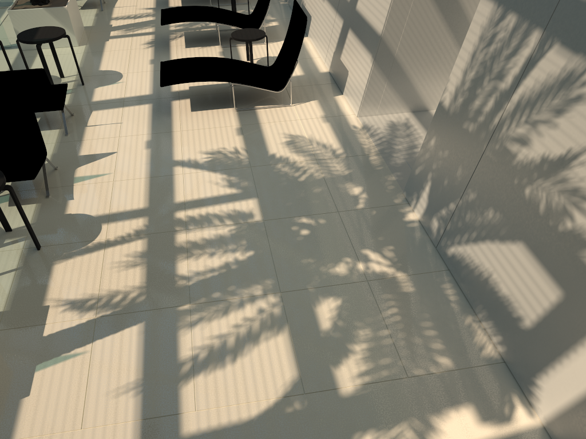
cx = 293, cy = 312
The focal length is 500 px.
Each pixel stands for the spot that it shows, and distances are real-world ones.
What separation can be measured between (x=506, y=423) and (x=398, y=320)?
120 centimetres

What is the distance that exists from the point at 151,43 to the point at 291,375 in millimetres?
8083

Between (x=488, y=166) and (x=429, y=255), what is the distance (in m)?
1.02

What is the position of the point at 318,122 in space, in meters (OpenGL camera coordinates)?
(0.35, 2.63, -6.92)

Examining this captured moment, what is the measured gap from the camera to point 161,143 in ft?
21.5

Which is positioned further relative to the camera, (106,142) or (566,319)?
(106,142)

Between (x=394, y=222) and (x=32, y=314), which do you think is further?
(x=394, y=222)

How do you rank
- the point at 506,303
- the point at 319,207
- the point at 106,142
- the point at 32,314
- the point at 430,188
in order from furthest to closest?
the point at 106,142, the point at 319,207, the point at 430,188, the point at 32,314, the point at 506,303

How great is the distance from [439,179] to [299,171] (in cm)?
180

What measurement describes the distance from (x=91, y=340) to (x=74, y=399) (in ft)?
1.95

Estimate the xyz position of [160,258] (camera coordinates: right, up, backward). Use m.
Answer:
(-1.31, 0.54, -4.93)

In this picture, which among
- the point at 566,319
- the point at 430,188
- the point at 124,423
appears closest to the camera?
the point at 566,319

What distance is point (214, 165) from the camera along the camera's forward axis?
6.15m

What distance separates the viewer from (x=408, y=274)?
4714mm

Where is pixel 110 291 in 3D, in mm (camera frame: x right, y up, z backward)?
(-1683, 194, -4608)

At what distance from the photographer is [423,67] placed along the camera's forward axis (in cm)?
667

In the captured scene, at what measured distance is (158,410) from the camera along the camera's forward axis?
3706 mm

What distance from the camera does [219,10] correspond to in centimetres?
929

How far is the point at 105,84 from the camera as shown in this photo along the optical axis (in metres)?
7.94

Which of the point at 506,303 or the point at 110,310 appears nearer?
the point at 506,303

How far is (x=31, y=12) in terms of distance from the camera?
8675 mm

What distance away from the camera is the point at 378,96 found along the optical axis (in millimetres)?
6844

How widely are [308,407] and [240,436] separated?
55 centimetres
